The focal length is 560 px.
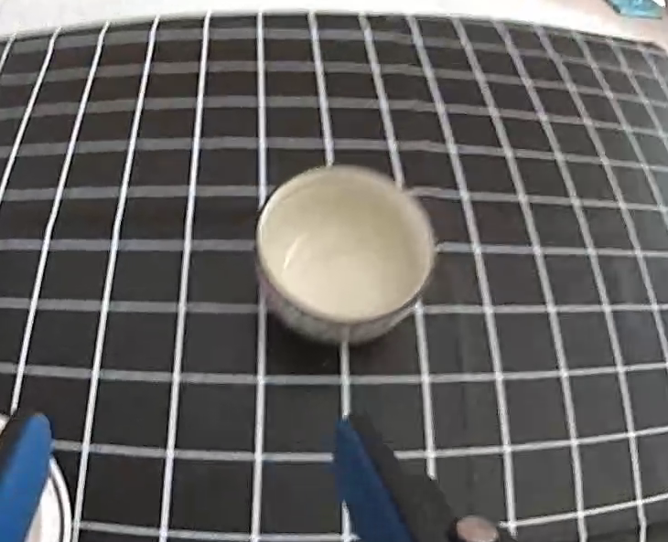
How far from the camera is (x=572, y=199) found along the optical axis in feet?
1.421

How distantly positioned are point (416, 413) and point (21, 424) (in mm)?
267

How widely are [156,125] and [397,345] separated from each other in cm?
25.3

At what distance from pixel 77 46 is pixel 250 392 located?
1.235 ft

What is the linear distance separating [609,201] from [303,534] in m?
0.357

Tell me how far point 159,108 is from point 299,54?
13.9 centimetres

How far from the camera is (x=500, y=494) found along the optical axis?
1.019 ft

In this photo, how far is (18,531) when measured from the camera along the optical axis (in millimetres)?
81

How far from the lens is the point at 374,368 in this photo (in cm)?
34.2

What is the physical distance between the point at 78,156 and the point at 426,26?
359mm

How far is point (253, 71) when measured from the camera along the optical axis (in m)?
0.464

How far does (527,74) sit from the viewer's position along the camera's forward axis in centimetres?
50.8

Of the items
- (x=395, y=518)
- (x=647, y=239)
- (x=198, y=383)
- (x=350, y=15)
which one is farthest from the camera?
(x=350, y=15)

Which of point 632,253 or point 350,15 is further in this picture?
point 350,15

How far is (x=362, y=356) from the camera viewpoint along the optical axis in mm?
346

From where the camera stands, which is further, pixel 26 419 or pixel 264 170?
pixel 264 170

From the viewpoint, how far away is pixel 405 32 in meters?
0.516

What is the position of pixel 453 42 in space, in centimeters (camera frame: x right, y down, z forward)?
(12.8, -22.2, 51.8)

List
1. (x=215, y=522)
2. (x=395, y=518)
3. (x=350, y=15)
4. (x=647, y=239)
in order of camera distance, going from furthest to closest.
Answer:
(x=350, y=15), (x=647, y=239), (x=215, y=522), (x=395, y=518)

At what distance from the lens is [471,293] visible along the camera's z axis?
37.7cm

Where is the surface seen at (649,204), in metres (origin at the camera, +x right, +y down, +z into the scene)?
(0.289, -0.058, 0.445)

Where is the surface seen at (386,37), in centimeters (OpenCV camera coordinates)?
(6.0, -22.2, 50.8)

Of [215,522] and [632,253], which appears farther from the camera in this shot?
[632,253]
